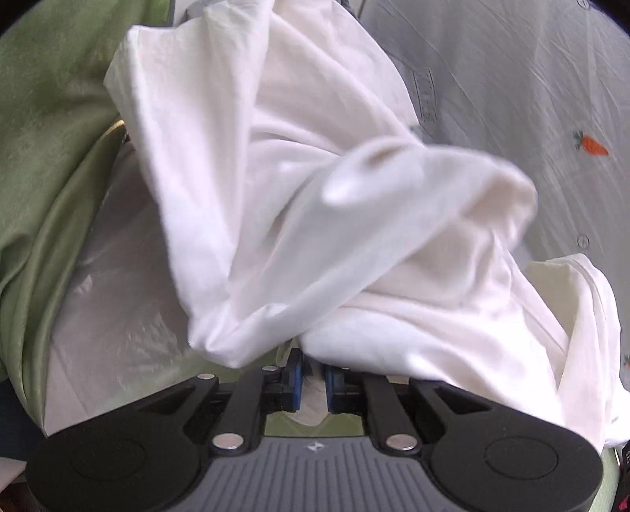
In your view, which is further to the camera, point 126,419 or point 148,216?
point 148,216

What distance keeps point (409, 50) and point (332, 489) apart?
1.985 feet

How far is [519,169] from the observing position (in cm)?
37.7

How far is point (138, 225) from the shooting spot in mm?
285

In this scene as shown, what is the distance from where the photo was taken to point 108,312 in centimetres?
23.6

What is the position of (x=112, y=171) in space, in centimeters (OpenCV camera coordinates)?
(-24.8, -13.9, 27.8)

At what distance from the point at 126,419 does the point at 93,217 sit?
11.83 inches

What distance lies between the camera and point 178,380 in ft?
0.78

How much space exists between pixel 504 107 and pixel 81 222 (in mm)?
606

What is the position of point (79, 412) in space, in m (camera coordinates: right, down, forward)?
(-0.215, 0.117, 0.186)

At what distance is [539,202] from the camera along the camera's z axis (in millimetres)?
376

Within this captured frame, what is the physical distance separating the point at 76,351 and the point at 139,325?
0.244ft

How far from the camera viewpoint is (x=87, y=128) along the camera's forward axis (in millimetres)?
239

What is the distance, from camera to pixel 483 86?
13.35 inches

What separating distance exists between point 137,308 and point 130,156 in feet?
0.65

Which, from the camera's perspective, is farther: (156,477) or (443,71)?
(443,71)

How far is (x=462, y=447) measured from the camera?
53 millimetres

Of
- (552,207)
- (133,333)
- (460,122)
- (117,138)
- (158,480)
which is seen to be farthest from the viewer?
(460,122)

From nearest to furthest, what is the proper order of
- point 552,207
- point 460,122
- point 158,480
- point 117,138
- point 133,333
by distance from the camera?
point 158,480
point 133,333
point 117,138
point 552,207
point 460,122

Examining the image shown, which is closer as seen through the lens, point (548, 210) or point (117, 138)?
point (117, 138)

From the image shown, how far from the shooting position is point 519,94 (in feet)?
0.98

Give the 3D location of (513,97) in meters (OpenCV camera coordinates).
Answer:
(0.316, -0.298, 0.312)

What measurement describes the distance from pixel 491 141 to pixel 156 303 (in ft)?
1.79
